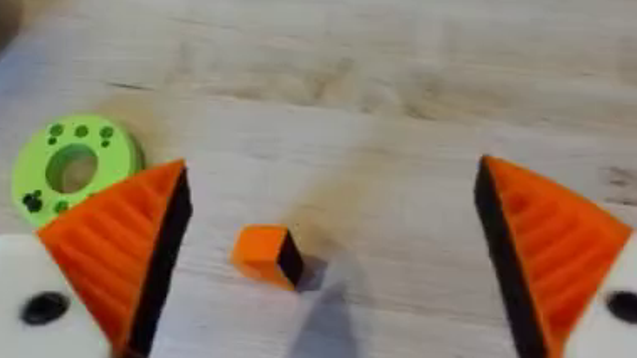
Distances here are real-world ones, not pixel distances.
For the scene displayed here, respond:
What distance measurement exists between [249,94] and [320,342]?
7.40 inches

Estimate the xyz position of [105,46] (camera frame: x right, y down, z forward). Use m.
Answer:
(-0.173, -0.108, 0.493)

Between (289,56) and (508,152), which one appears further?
(289,56)

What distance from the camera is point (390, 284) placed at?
40.4 cm

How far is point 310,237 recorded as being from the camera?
1.381 feet

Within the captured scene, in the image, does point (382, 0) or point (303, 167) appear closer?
point (303, 167)

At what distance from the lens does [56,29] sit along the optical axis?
1.652 ft

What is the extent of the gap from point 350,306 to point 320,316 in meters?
0.02

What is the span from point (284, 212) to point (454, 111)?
0.14 meters

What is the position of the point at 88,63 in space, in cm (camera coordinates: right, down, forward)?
(-18.4, -9.3, 48.8)

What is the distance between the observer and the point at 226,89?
1.535 feet

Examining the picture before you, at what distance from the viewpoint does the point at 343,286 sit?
40.7cm

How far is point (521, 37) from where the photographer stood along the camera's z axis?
1.510 ft

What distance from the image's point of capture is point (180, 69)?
47.8 cm

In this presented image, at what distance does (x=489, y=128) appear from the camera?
437mm

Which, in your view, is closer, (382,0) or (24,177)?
(24,177)

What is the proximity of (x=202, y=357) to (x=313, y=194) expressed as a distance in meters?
0.13

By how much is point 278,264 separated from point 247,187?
11.7cm

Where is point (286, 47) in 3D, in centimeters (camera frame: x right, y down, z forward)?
(-2.5, -10.3, 47.6)

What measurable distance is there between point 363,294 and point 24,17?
36.4cm

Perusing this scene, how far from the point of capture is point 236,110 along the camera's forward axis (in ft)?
1.51
